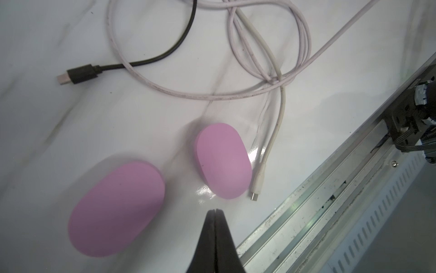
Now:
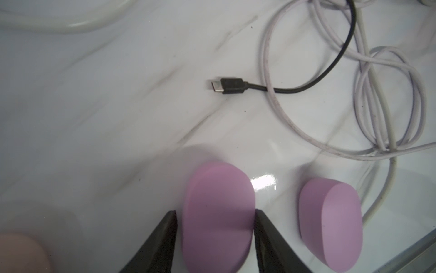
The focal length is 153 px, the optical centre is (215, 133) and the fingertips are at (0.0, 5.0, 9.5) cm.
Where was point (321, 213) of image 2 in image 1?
[197, 155]
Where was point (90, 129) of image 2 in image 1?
out of view
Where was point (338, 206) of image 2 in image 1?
[213, 144]
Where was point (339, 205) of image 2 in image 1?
[215, 142]
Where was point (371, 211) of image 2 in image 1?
[272, 138]
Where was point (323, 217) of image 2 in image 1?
[199, 158]
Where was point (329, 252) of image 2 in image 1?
[216, 186]
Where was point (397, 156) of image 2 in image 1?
[284, 83]
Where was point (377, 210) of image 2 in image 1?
[276, 137]
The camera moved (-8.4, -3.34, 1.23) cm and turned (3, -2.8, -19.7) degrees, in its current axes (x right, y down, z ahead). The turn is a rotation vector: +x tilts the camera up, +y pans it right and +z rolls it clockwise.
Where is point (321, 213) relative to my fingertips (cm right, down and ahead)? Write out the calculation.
Match in image 1: (197, 155)
Lens distortion: small
Without the rotation = (197, 155) rotated by (-3, 2.8, 19.7) degrees = (197, 157)
Parallax in x = 197 − 321 = -124 px
Pixels from centre = 197 − 215 = -18 px
Depth = (focal length × move right − pixels from centre × move ahead) ÷ parallax = (153 × (-8.4) − (-18) × 1.23) ÷ (-124) = (-1285.2 − (-22.14)) ÷ (-124) = -1263.06 ÷ (-124) = 10.2 cm
Right of the camera ≈ 7.1 cm
Down from the camera ≈ 5.0 cm
Offset = (right, down, depth) − fingertips = (7.1, 5.0, 10.2) − (0.0, 5.0, 9.5) = (7.1, 0.0, 0.7) cm
Would the fingertips close on that exact spot? no
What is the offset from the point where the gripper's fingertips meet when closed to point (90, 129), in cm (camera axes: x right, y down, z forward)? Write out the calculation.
Match in image 1: out of view, so can't triangulate
Depth by eye ≈ 8.5 cm
Right of the camera = (x − centre x) × depth ÷ focal length = (90 − 215) × 8.5 ÷ 153 = -6.9 cm
Down from the camera = (y − centre y) × depth ÷ focal length = (129 − 133) × 8.5 ÷ 153 = -0.2 cm
Offset = (right, down, depth) − fingertips = (-6.9, -0.2, 8.5) − (0.0, 5.0, 9.5) = (-6.9, -5.2, -1.0) cm
Would the fingertips close on that exact spot? no
